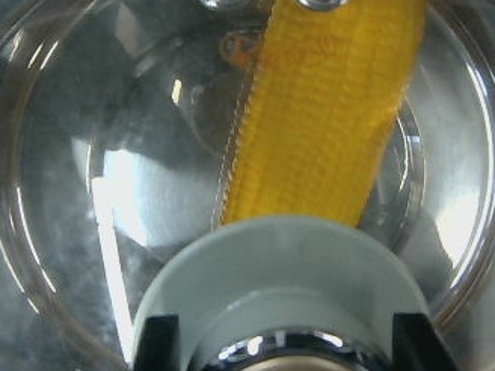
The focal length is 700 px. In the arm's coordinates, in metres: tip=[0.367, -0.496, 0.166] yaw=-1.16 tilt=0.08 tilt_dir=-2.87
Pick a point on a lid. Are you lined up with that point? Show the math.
Lid: at (36, 121)
Spot straight below the gripper: (285, 352)
Error right in the picture ≈ -0.080 m
Error up in the picture ≈ 0.036 m
Picture right, in the arm's axes = (cos(yaw), sin(yaw)) = (cos(-1.16), sin(-1.16)) = (0.399, -0.917)
Picture up, in the arm's axes = (-sin(yaw), cos(yaw)) = (0.917, 0.399)
Move = error right * picture right + error up * picture up = -0.080 * (0.399, -0.917) + 0.036 * (0.917, 0.399) = (0.001, 0.088) m
Target = tip + move = (0.367, -0.496) + (0.001, 0.088) = (0.368, -0.408) m
Length of the move = sqrt(0.001^2 + 0.088^2) = 0.088 m
Lined up (within 0.02 m)? 0.088 >= 0.02, so no
